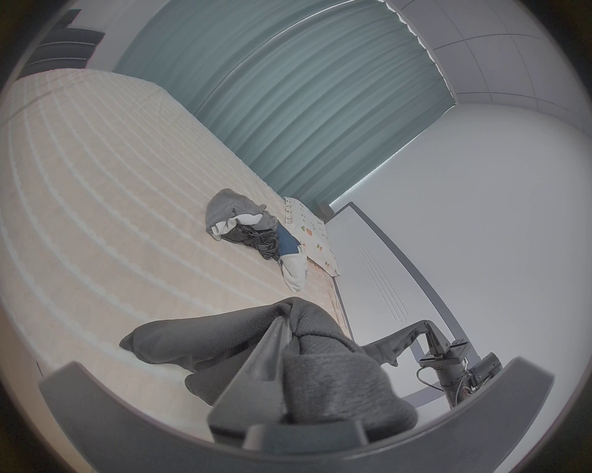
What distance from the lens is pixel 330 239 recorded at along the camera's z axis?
131.4 centimetres

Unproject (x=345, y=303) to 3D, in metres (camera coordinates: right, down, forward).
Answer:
(0.276, 0.370, 0.828)

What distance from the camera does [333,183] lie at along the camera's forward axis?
5.580 feet

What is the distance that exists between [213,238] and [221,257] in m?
0.07

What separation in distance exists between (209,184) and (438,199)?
127.1cm

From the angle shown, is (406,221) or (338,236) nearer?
(406,221)

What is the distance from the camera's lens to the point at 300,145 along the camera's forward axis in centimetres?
146.6

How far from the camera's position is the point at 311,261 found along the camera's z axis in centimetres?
97.4

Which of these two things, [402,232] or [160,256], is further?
[402,232]

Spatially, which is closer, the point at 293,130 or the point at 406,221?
the point at 406,221

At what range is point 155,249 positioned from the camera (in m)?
0.28

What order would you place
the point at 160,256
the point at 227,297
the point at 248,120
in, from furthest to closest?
the point at 248,120
the point at 227,297
the point at 160,256

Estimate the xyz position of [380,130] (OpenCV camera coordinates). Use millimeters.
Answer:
(902, -1127, 1378)

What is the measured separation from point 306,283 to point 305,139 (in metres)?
1.37

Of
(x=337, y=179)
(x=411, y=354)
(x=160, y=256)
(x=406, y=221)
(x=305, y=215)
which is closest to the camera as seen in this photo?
(x=160, y=256)

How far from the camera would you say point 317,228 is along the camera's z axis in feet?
4.14

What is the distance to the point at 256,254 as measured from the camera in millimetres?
585

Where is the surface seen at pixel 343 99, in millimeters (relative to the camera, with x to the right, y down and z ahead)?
(465, -1335, 1219)

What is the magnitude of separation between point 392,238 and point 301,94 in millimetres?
1481

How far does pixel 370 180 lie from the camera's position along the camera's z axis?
4.956 feet

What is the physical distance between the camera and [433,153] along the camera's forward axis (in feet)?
3.38

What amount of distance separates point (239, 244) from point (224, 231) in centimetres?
8.5
